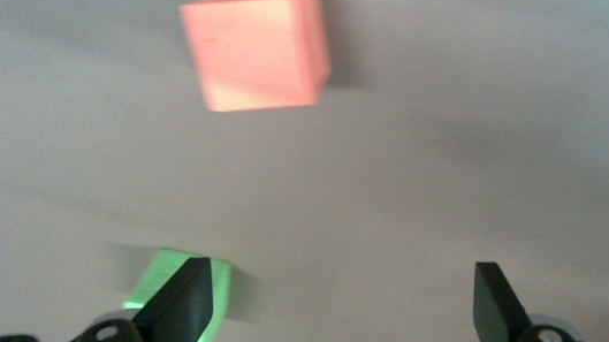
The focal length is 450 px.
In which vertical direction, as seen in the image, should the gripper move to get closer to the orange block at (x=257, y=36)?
up
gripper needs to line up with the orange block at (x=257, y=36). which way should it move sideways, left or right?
left
